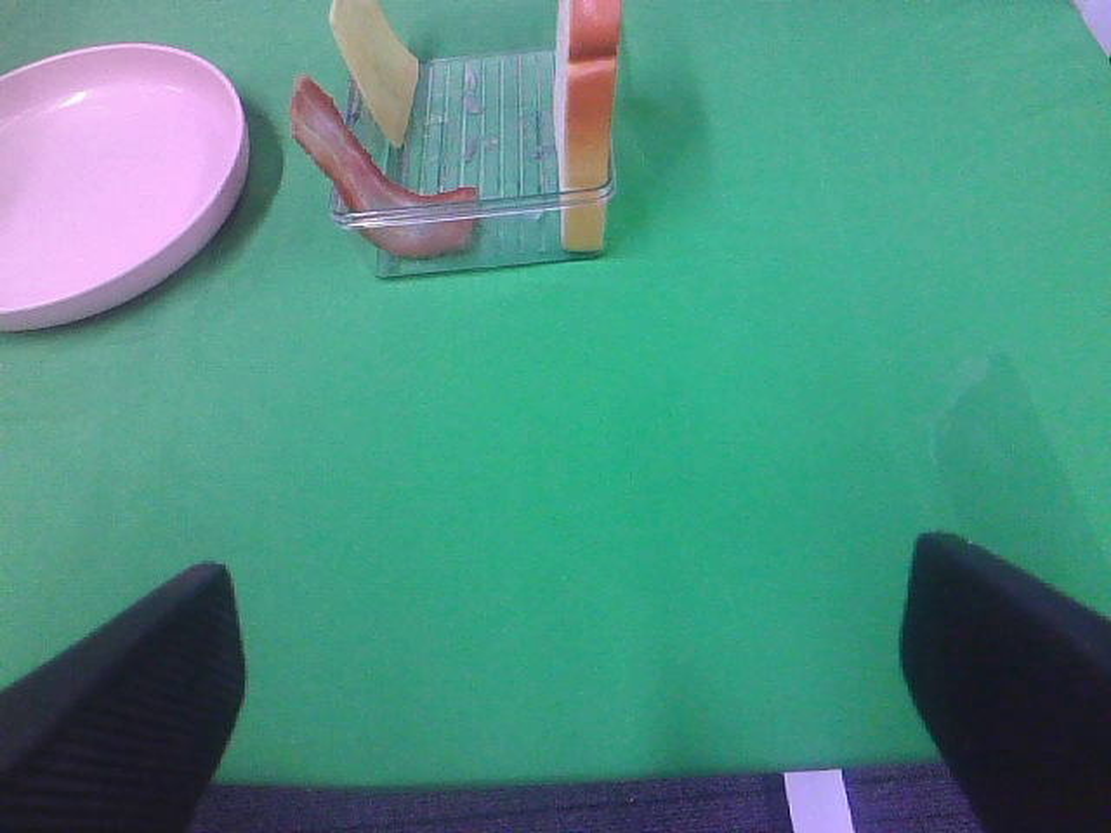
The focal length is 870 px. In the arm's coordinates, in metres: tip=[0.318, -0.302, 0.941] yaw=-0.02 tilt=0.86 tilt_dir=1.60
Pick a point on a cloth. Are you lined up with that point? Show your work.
Cloth: at (575, 434)
Going straight down, the gripper lands at: (578, 762)
Offset right in the image ≈ 0.001 m
Offset up in the image ≈ 0.131 m
Image right, in the arm's axes = (cos(yaw), sin(yaw)) = (cos(-0.02), sin(-0.02)) = (1.000, -0.020)
Image up, in the arm's axes = (-sin(yaw), cos(yaw)) = (0.020, 1.000)
Move = offset right × image right + offset up × image up = 0.001 × (1.000, -0.020) + 0.131 × (0.020, 1.000) = (0.004, 0.131) m
New position = tip + move = (0.318, -0.302) + (0.004, 0.131) = (0.322, -0.171) m
Distance to move = √(0.004² + 0.131²) = 0.131 m
Lined up (within 0.02 m)? 0.131 ≥ 0.02, so no
